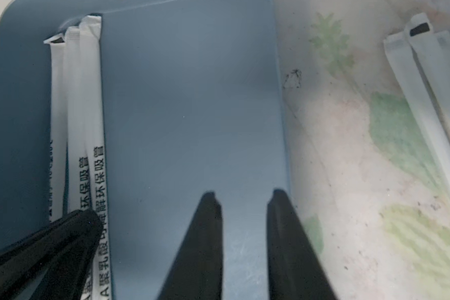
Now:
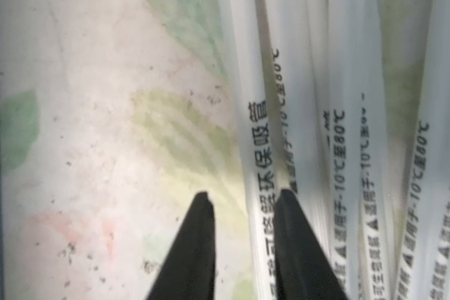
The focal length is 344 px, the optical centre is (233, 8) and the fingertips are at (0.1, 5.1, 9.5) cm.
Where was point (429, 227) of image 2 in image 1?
out of view
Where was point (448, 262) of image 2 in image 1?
out of view
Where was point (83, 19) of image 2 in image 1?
[340, 163]
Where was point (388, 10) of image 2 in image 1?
out of view
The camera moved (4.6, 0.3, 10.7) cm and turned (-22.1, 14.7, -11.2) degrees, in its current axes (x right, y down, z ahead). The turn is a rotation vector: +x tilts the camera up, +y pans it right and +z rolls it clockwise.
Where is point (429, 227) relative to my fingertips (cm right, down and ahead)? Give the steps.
Match in image 1: out of view, so can't triangulate
Depth by eye ≈ 11.1 cm
Right of the camera ≈ 6.3 cm
Down from the camera ≈ 6.6 cm
From the fingertips = (right, down, depth) − fingertips = (6.3, 6.6, 11.1) − (0.1, 5.1, 9.5) = (6.2, 1.5, 1.6) cm
If I closed now, would that point be between the fingertips? no
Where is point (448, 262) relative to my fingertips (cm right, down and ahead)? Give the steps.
Match in image 1: out of view, so can't triangulate
Depth by eye ≈ 11.4 cm
Right of the camera ≈ 7.1 cm
Down from the camera ≈ 7.9 cm
From the fingertips = (right, down, depth) − fingertips = (7.1, 7.9, 11.4) − (0.1, 5.1, 9.5) = (7.0, 2.8, 1.9) cm
If I closed now, would that point be between the fingertips? no
